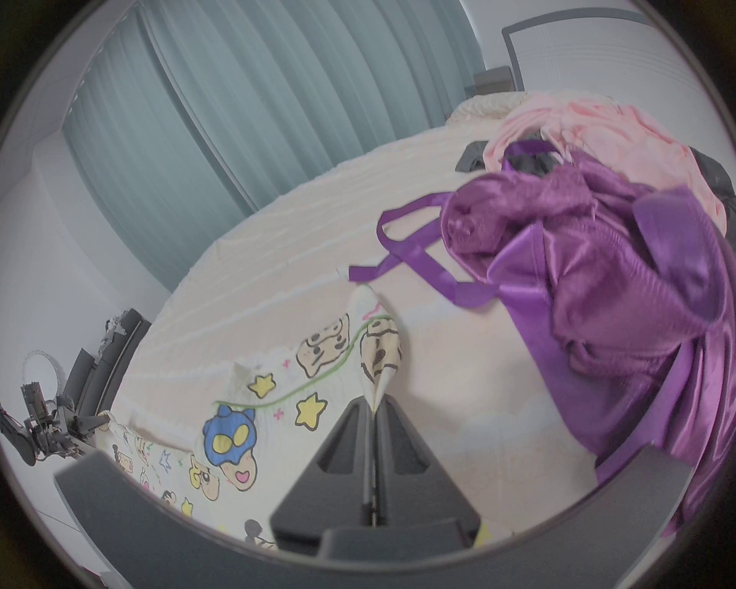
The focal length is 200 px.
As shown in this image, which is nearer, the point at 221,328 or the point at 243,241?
the point at 221,328

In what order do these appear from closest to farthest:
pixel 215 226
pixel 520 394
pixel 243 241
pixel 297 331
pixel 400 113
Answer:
pixel 520 394 < pixel 297 331 < pixel 243 241 < pixel 400 113 < pixel 215 226

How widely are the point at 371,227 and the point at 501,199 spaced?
0.503 ft

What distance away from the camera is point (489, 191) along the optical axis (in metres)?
0.104

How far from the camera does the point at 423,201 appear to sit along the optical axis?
0.647 ft

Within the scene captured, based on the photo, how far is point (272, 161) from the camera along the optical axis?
1000 millimetres

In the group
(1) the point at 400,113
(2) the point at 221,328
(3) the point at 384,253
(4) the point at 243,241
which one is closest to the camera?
(3) the point at 384,253

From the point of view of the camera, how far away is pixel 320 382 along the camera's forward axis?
0.369 feet

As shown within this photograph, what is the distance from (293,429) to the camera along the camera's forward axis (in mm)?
98

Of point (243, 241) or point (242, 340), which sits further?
point (243, 241)

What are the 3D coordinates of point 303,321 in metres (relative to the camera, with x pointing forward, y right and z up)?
(0.163, -0.055, -0.023)

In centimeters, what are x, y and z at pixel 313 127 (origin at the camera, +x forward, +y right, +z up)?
(89.3, -30.6, 94.2)

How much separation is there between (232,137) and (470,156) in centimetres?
137.8

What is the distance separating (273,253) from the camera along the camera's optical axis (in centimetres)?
31.9

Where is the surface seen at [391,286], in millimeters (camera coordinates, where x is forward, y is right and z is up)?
(148, 18, 6)

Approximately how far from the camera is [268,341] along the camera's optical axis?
0.166m

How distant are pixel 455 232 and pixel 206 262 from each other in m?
0.914

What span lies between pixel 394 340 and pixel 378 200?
241 millimetres

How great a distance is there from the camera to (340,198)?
0.373 metres

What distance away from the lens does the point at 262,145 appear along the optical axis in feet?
3.044

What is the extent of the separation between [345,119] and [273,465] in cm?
133.2

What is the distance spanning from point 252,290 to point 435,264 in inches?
9.56

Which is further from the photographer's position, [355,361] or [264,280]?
[264,280]
